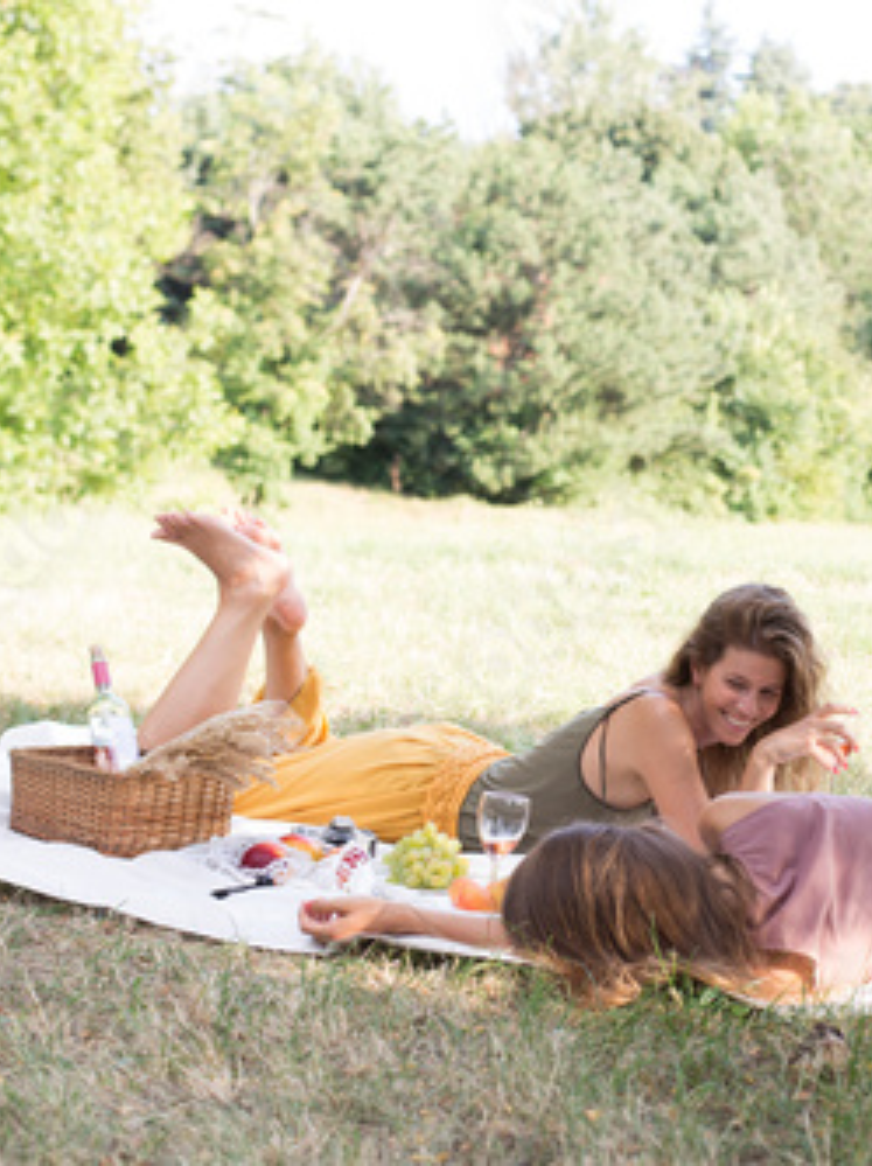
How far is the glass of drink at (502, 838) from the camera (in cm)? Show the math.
Edges: (495, 790), (495, 885)
Physical span ≈ 23.2 cm
Span in the image = 885 − 790 = 95 px
Focal length ≈ 1490 px
Distance from the camera = focal length × physical span / span in the image = 1490 × 23.2 / 95 = 363.9 cm
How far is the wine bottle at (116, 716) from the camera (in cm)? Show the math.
Edges: (98, 645), (118, 772)
Physical span ≈ 36.8 cm
Span in the image = √((118 − 98)² + (772 − 645)²) = 129 px
Distance from the camera = focal length × physical span / span in the image = 1490 × 36.8 / 129 = 425.1 cm
